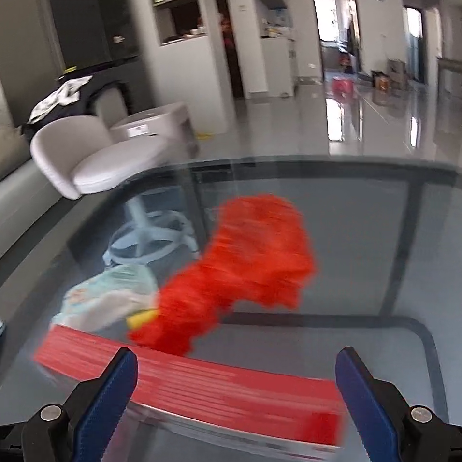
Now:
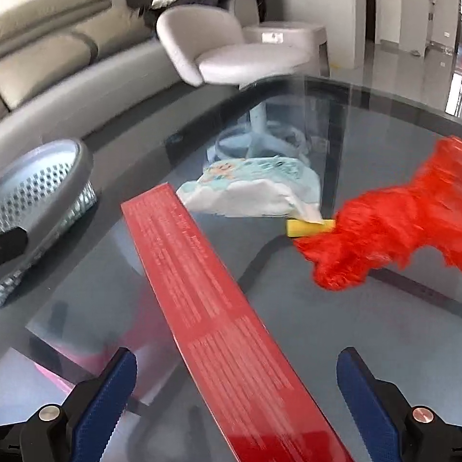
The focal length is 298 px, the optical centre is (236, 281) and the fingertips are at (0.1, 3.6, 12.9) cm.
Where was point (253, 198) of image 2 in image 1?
[105, 310]
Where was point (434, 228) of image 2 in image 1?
[220, 289]
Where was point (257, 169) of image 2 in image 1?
[101, 285]
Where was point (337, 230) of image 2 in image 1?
[158, 315]
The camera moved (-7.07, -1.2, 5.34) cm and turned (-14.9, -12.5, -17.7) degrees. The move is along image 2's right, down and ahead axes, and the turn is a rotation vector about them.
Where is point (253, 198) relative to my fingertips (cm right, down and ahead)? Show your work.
In image 1: (105, 310)
Lens distortion: too large to triangulate
Depth by eye ≈ 19.7 cm
Right of the camera = (x − centre x) × depth ÷ focal length = (253 − 236) × 19.7 ÷ 298 = 1.1 cm
Down from the camera = (y − centre y) × depth ÷ focal length = (198 − 281) × 19.7 ÷ 298 = -5.5 cm
Offset = (right, down, depth) − fingertips = (1.1, -5.5, 19.7) − (0.1, 3.6, 12.9) = (1.0, -9.1, 6.8) cm
Is that point where the fingertips would close? no
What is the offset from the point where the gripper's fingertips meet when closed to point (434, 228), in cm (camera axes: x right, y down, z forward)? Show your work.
In image 1: (220, 289)
Lens distortion: too large to triangulate
Depth by eye ≈ 13.5 cm
Right of the camera ≈ 10.9 cm
Down from the camera ≈ -2.9 cm
Offset = (right, down, depth) − fingertips = (10.9, -2.9, 13.5) − (0.1, 3.6, 12.9) = (10.8, -6.5, 0.6) cm
Is that point where the fingertips would close? no
